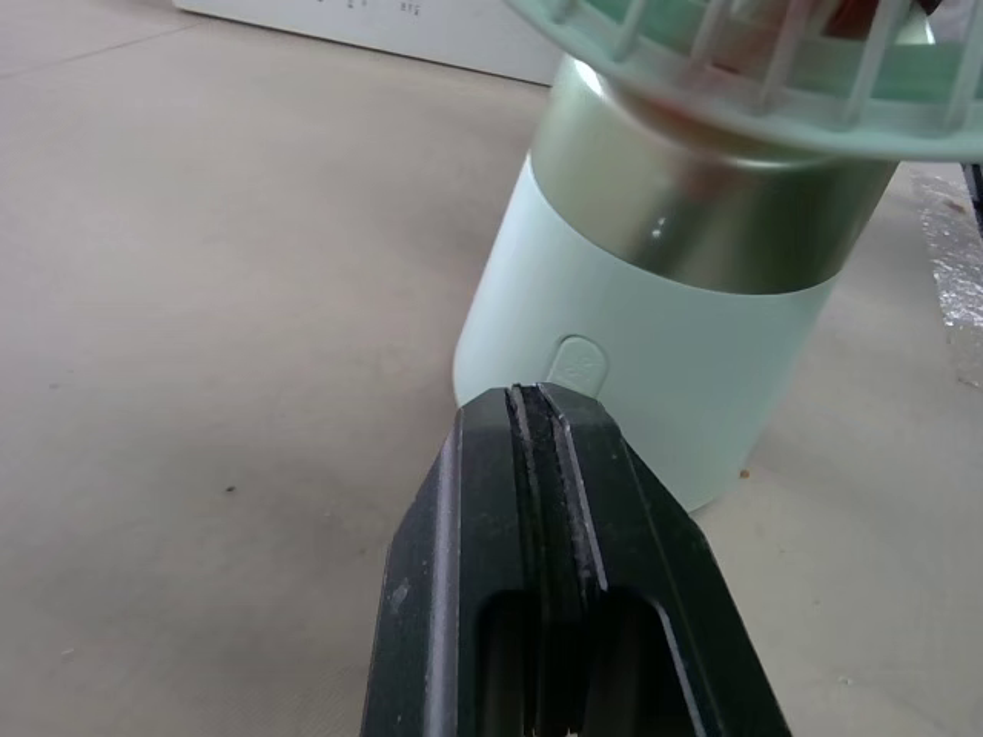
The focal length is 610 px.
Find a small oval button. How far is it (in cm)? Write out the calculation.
Pixel: (579, 363)
Edge pixels: (554, 355), (606, 374)
Apparent size = sqrt((606 - 554)^2 + (374 - 355)^2) = 55 px
Actual size ≈ 1.0 cm
Depth = focal length * actual size / apparent size = 610 * 1.0 / 55 = 11.1 cm
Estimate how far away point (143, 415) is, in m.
0.13
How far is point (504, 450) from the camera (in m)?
0.07
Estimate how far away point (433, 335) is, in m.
0.16
